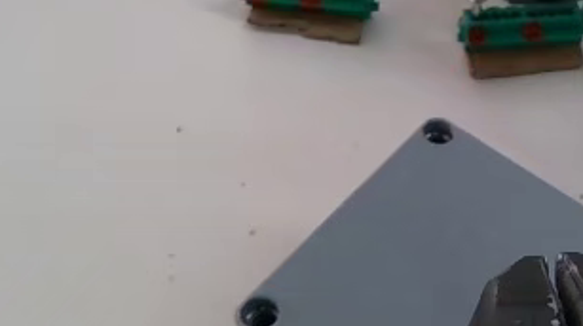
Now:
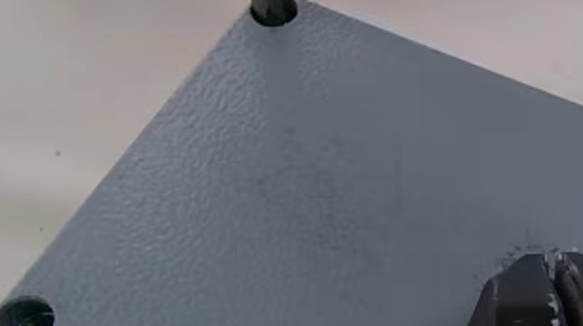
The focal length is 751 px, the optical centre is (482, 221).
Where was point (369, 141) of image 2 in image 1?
[494, 232]
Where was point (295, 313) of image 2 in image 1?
out of view
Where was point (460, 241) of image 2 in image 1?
hidden
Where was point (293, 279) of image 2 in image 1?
[431, 316]
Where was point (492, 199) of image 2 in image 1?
hidden
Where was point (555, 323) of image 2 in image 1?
on the gripper
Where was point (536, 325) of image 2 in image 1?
on the gripper
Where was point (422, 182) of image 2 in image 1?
hidden
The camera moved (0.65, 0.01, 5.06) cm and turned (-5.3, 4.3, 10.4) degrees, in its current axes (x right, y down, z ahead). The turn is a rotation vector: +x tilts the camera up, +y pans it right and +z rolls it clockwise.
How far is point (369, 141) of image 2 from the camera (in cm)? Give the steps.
In image 1: (494, 232)
Lens distortion: small
With the camera's turn undone = (494, 232) rotated by (5.3, -4.3, -10.4) degrees = (433, 165)
Parallax in x = 433 - 369 = 64 px
Pixels from centre = 433 - 482 = -49 px
Depth = (focal length * move right - pixels from centre * move ahead) / parallax = (751 * 0.65 - (-49) * 5.06) / 64 = (488.15 - (-247.94)) / 64 = 736.09 / 64 = 11.5 cm
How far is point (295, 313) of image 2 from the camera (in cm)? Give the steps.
In image 1: out of view, so can't triangulate
Depth by eye ≈ 10.1 cm
